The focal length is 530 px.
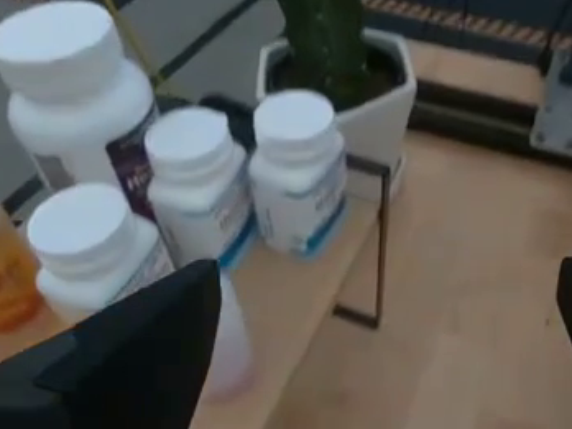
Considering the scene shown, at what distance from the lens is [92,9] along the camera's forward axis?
0.787ft

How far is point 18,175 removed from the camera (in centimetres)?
189.4

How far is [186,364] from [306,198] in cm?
17.8

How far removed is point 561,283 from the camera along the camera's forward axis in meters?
0.10

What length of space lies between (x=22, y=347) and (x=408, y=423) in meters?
0.25

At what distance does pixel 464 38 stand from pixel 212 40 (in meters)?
1.10

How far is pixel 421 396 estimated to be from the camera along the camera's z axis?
387 millimetres

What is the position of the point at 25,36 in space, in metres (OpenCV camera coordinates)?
(-0.108, -0.075, 0.231)

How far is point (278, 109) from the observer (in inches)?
10.16

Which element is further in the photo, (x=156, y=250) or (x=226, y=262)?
(x=226, y=262)

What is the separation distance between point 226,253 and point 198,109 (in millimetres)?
77

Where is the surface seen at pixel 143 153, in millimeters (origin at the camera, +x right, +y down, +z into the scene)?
(-67, -29, 260)

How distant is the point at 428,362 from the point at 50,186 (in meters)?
0.29

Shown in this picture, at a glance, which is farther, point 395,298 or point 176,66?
point 176,66

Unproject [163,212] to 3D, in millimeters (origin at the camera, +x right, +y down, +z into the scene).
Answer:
(-60, -1, 272)

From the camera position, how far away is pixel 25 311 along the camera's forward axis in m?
0.29

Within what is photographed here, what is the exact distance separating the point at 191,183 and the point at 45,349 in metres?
0.19

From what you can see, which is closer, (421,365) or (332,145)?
(332,145)

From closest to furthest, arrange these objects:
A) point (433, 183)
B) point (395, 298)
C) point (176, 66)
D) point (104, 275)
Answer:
point (104, 275), point (395, 298), point (433, 183), point (176, 66)

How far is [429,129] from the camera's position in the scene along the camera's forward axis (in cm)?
58.1

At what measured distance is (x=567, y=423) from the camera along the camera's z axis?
1.187 ft

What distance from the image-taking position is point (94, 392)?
6.7cm

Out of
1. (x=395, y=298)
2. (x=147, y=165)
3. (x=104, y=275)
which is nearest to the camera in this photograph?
(x=104, y=275)
